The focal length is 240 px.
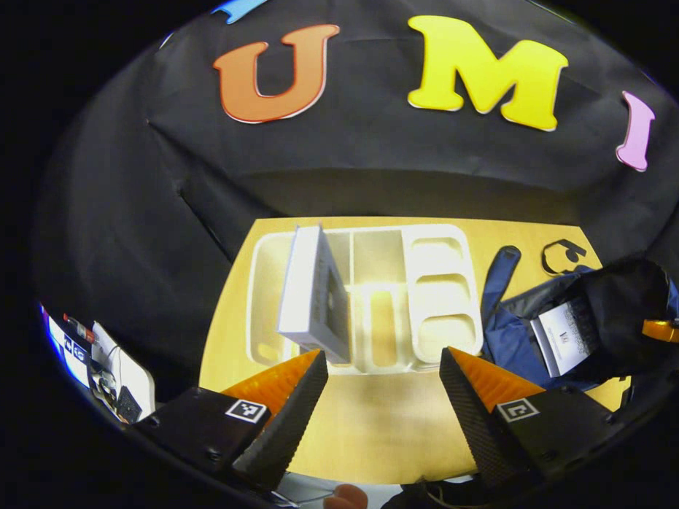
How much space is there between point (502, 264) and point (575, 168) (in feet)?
1.139

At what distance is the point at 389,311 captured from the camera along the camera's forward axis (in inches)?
16.71

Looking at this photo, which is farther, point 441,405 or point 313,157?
point 313,157

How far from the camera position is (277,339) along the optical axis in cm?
38.3

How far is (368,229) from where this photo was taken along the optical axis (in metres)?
0.339

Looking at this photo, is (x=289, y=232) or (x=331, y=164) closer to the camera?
(x=289, y=232)

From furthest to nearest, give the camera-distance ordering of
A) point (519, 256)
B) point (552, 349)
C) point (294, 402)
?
point (519, 256) → point (552, 349) → point (294, 402)

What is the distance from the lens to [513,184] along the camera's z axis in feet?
1.347

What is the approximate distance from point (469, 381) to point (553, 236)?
703 millimetres

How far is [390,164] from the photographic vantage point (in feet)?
1.495

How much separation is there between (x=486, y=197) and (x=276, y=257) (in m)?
0.510

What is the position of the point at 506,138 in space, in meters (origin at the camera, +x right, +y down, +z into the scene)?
(0.317, -0.273, 0.316)

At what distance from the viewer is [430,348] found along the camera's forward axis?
0.251 meters

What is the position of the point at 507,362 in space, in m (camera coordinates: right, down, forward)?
(0.285, 0.223, 0.285)

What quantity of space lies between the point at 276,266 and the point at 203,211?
46.8cm

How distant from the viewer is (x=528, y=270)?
0.425 m

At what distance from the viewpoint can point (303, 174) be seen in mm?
520

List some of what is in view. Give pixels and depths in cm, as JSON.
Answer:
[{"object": "white book", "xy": [561, 335], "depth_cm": 26.2}, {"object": "cream bookshelf", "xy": [390, 298], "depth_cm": 44.1}, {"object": "wooden table", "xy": [375, 429], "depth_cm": 28.0}, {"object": "schoolbag", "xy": [507, 335], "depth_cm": 30.8}]
